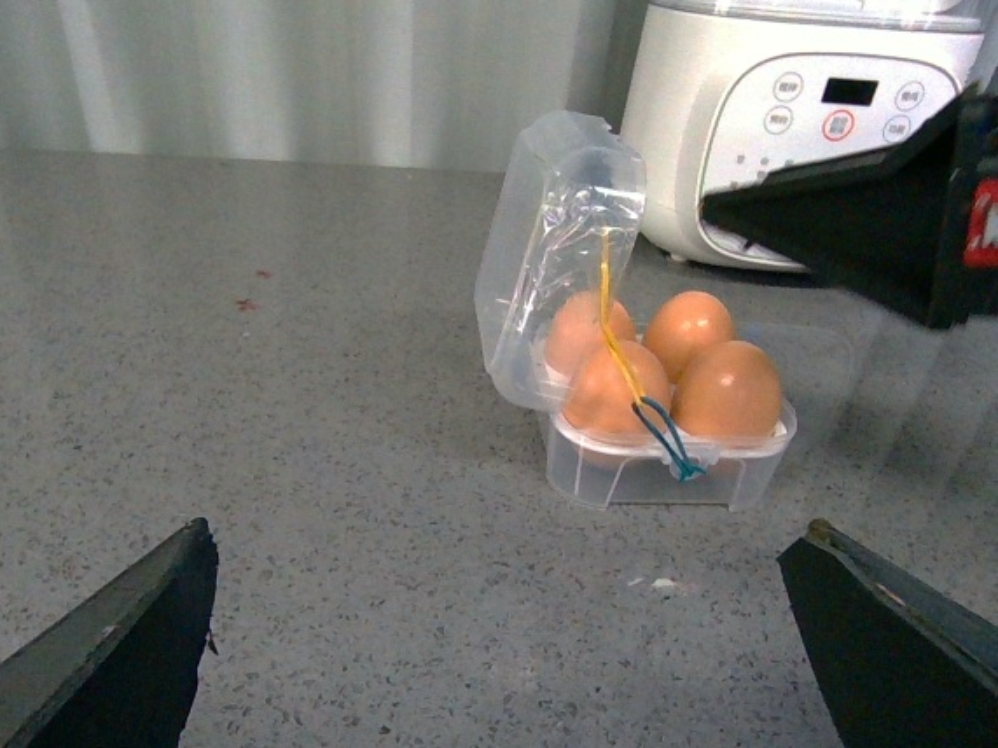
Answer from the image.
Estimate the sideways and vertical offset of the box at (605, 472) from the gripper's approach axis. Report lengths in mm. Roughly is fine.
56 millimetres right; 90 millimetres down.
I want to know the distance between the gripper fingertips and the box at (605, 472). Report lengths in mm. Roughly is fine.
176 millimetres.
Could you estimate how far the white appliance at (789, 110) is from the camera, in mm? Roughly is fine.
426 millimetres.
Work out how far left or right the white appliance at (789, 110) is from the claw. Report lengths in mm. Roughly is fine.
208 millimetres right.
